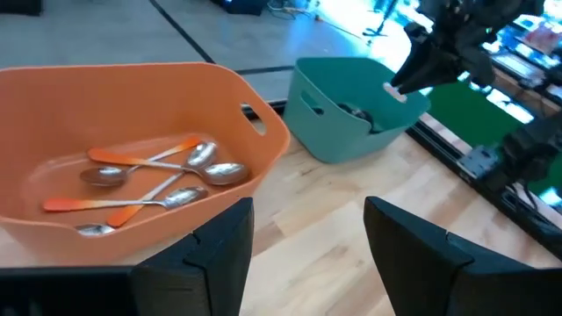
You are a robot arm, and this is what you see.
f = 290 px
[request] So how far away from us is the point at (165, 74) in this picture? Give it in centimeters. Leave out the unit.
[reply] 35.8
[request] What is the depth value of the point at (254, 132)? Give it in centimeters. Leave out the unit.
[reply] 38.8
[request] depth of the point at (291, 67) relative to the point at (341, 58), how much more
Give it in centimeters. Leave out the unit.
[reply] 202.9
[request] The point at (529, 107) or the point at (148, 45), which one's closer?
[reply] point at (529, 107)
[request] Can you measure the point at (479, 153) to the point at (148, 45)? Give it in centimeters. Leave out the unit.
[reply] 219.3
